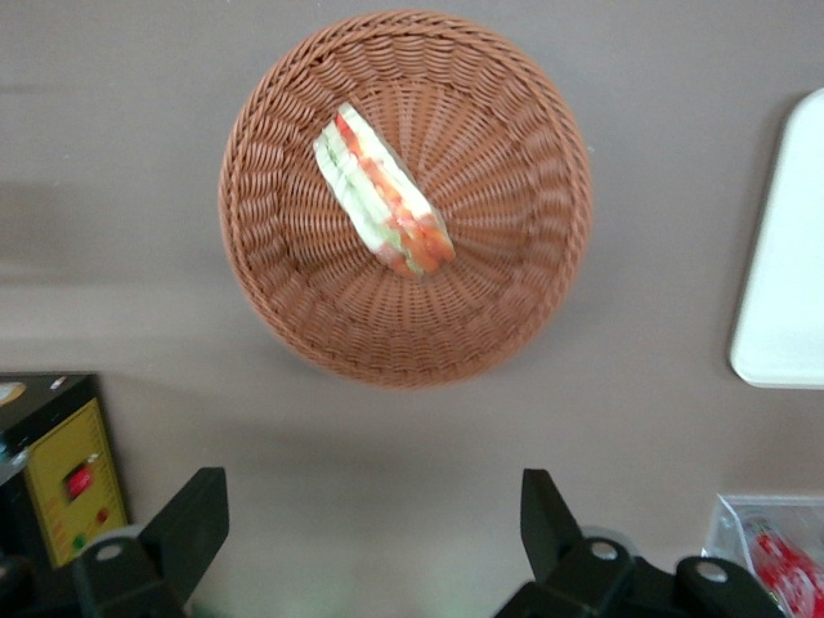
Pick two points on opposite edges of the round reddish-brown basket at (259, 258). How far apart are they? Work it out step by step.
Real span ≈ 28.8 cm
Edges: (222, 227), (588, 171)
Span in pixels = √((588 - 222)² + (227 - 171)²) = 370 px
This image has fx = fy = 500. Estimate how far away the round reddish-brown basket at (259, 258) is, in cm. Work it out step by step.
Distance from the camera = focal length × real span / span in pixels = 500 × 28.8 / 370 = 38.9 cm
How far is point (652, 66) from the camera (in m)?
0.406
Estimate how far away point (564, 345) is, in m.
0.482
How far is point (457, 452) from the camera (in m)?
0.521
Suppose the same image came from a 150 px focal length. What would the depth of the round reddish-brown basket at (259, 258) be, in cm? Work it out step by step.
Distance from the camera = focal length × real span / span in pixels = 150 × 28.8 / 370 = 11.7 cm
